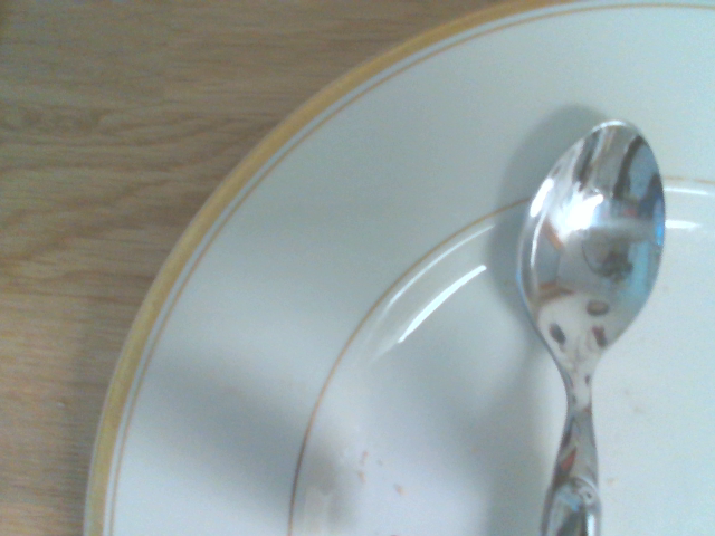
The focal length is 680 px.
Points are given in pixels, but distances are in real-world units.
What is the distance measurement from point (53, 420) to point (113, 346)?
0.078 feet

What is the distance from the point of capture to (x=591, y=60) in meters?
0.153

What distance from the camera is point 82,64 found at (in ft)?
0.584

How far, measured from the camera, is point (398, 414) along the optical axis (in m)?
0.161

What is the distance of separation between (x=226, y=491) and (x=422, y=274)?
0.066m

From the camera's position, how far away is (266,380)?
151 millimetres

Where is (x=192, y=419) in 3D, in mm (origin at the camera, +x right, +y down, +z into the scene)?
(-36, 34, 148)

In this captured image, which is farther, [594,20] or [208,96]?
[208,96]

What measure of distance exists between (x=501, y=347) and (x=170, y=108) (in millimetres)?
104

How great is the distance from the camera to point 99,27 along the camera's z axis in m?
0.178

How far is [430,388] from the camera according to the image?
0.531 feet

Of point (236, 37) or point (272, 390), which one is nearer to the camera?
point (272, 390)

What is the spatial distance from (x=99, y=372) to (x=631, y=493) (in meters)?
0.133

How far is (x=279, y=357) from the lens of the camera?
15.2 cm

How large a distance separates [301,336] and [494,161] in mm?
60

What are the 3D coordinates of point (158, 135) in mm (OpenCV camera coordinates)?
(-52, -33, 177)

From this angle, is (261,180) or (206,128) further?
(206,128)

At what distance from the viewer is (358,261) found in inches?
6.10

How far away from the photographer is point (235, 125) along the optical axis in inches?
6.95

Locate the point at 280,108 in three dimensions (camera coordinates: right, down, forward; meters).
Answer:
(-0.020, -0.040, 0.177)

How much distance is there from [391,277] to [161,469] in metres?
0.066
